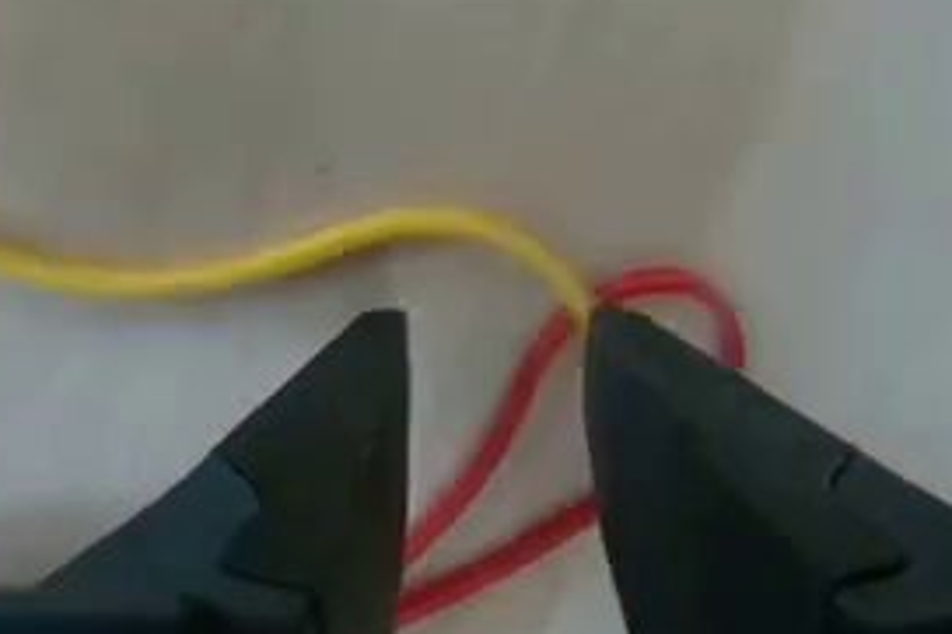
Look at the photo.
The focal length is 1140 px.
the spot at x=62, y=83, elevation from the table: 0 centimeters
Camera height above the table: 11 centimeters
